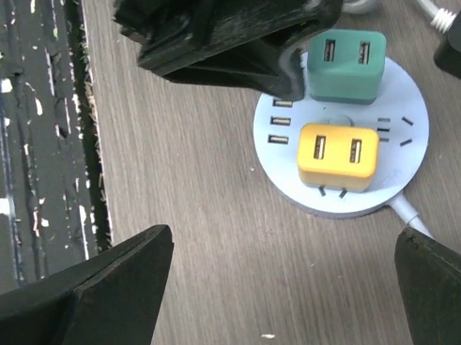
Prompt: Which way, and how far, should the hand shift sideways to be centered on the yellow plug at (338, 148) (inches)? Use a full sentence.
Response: The lateral shift required before the jaws line up with the yellow plug at (338, 148) is 1 inch right.

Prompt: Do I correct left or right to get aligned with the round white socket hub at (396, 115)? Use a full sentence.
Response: For alignment with the round white socket hub at (396, 115), the direction of travel is right.

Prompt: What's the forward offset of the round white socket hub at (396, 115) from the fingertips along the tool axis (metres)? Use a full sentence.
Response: The fingertips would draw even with the round white socket hub at (396, 115) after a forward move of 0.11 metres.

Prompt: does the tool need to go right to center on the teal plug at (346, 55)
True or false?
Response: True.

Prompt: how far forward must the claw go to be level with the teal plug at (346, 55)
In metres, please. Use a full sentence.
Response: The along-axis distance from the fingertips to the teal plug at (346, 55) works out to 0.10 metres.

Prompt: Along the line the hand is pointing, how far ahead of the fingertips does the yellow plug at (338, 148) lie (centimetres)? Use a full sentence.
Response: The along-axis distance from the fingertips to the yellow plug at (338, 148) works out to 6 centimetres.

